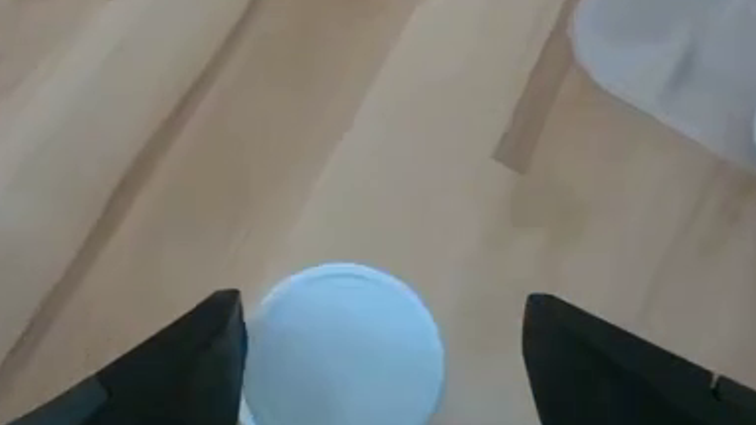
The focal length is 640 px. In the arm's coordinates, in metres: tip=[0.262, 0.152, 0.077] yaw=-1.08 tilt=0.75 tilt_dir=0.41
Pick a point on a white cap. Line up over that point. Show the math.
White cap: pixel (347, 354)
Going straight down, the gripper lands at: (377, 335)
Gap right in the picture ≈ -0.005 m
Gap up in the picture ≈ -0.004 m
Picture right, in the arm's axes = (cos(yaw), sin(yaw)) = (cos(-1.08), sin(-1.08)) = (0.471, -0.882)
Picture up, in the arm's axes = (-sin(yaw), cos(yaw)) = (0.882, 0.471)
Move = gap right * picture right + gap up * picture up = -0.005 * (0.471, -0.882) + (-0.004) * (0.882, 0.471) = (-0.006, 0.003) m
Goal = tip + move = (0.262, 0.152) + (-0.006, 0.003) = (0.256, 0.155) m
Distance to move = sqrt((-0.006)^2 + 0.003^2) = 0.007 m
Lined up to begin with (within 0.02 m)? 0.007 < 0.02, so yes
